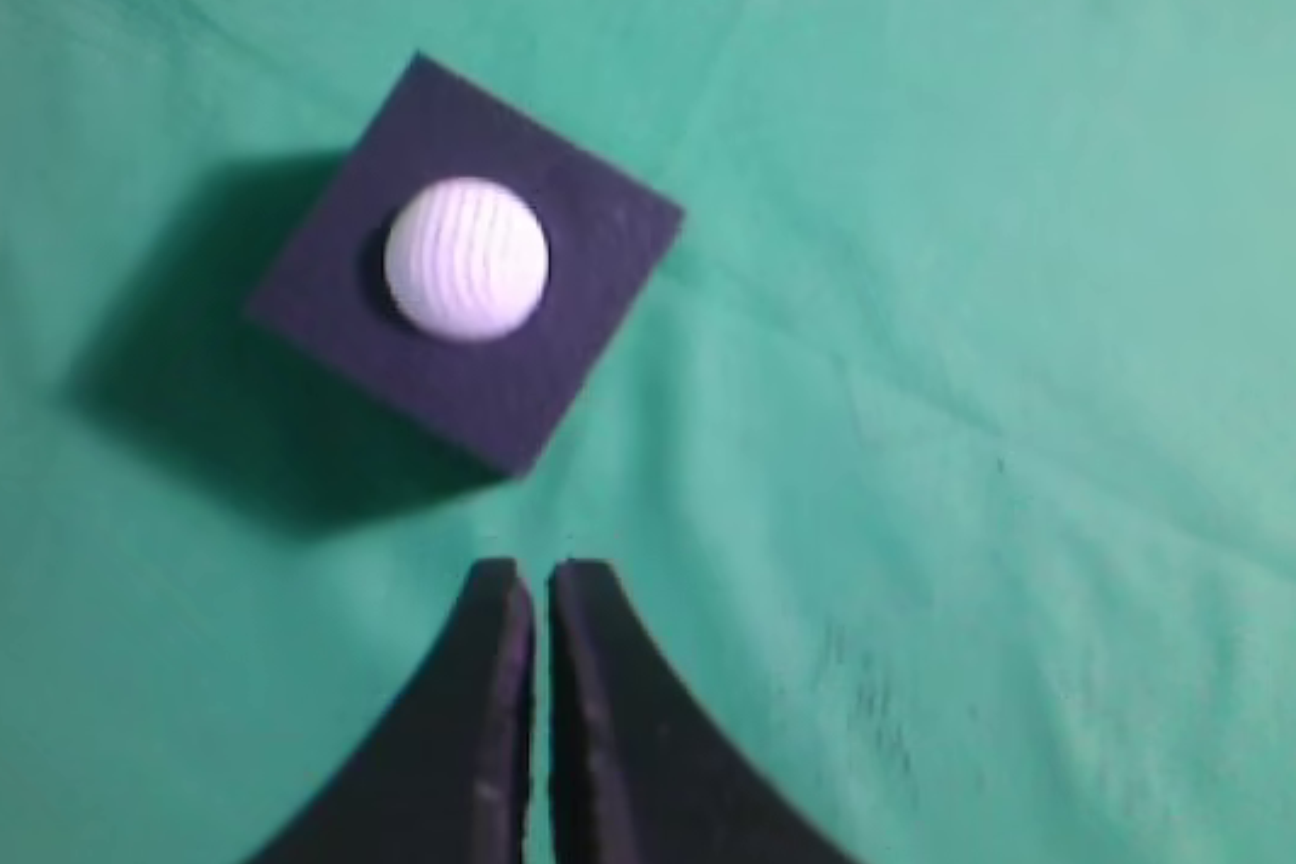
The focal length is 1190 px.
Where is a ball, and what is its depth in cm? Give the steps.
Position in the image: (464, 260)
Opposite edges: (384, 260), (547, 260)
Apparent span = 547 − 384 = 163 px
Actual span ≈ 4.0 cm
Distance = focal length × actual span ÷ apparent span = 1190 × 4.0 ÷ 163 = 29.2 cm
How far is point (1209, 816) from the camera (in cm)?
35.0
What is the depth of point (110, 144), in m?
0.395
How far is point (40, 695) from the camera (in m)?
0.369
